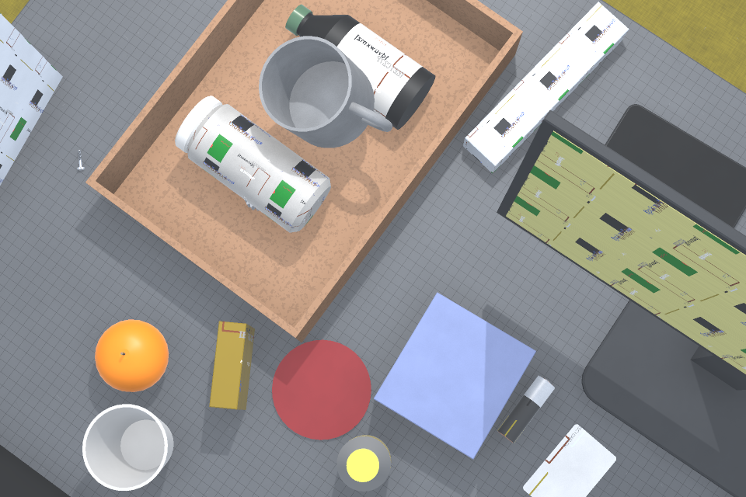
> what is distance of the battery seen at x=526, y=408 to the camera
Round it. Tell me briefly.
Estimated at 114 centimetres.
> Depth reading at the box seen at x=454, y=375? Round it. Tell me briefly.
I'd say 111 centimetres.
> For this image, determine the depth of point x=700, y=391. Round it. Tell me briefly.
115 centimetres.
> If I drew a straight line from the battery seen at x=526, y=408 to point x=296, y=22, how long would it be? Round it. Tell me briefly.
I'd say 46 centimetres.
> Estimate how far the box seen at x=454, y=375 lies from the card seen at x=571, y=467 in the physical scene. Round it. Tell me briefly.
Looks like 16 centimetres.
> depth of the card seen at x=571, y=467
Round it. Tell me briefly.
The depth is 115 centimetres.
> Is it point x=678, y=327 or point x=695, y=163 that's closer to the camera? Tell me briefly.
It's point x=678, y=327.
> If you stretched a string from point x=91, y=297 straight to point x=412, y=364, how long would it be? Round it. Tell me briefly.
Straight line: 35 centimetres.
